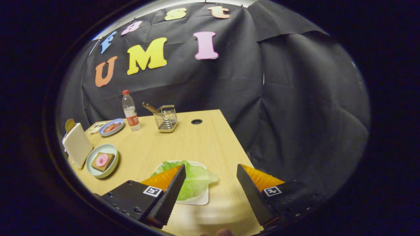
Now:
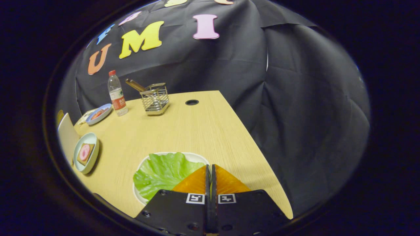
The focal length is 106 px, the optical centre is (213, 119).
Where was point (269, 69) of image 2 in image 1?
[265, 85]
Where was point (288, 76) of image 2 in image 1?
[282, 92]
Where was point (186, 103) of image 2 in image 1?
[192, 122]
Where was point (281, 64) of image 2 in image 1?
[275, 80]
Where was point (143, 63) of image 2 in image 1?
[151, 82]
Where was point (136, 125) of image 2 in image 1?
[150, 140]
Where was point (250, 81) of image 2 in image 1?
[248, 98]
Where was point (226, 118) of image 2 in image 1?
[224, 135]
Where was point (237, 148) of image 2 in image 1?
[231, 158]
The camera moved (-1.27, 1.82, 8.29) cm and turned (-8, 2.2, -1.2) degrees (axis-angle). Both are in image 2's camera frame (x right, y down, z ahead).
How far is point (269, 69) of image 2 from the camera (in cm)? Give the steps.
Same point in image 1: (265, 85)
Lens distortion: too large to triangulate
Estimated depth ≈ 56.1 cm
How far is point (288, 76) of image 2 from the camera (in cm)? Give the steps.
Same point in image 1: (282, 92)
Lens distortion: too large to triangulate
Estimated depth ≈ 43.8 cm
